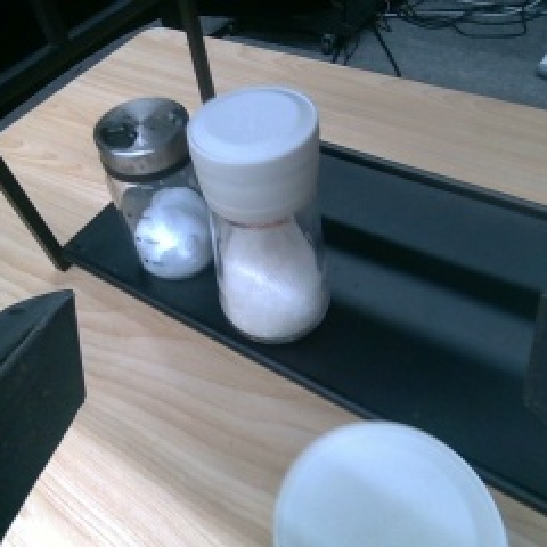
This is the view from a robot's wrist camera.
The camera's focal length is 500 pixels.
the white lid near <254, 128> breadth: 2 in.
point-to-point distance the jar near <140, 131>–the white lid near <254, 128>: 4 in.
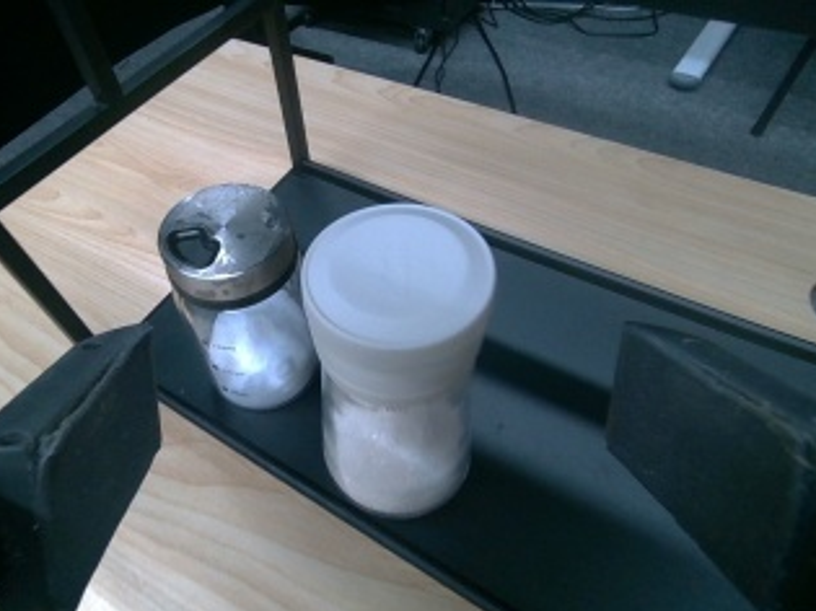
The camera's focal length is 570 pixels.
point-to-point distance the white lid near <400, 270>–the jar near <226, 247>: 3 in.
